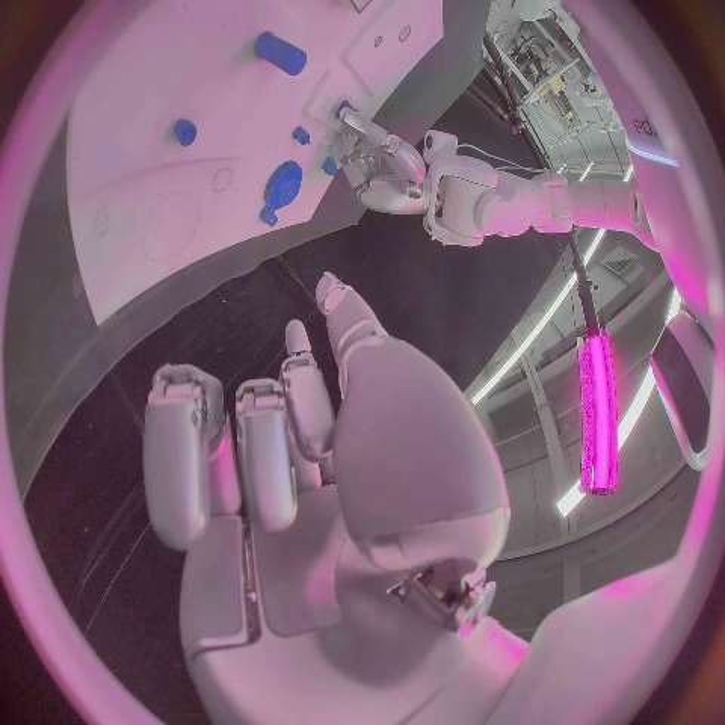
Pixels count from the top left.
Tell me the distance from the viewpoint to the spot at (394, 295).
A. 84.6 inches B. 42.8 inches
B
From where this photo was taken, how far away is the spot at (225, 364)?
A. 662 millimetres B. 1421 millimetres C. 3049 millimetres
A
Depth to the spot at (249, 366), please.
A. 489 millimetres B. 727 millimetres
B
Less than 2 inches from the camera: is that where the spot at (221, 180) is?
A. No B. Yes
A
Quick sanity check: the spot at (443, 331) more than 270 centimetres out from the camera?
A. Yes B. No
B
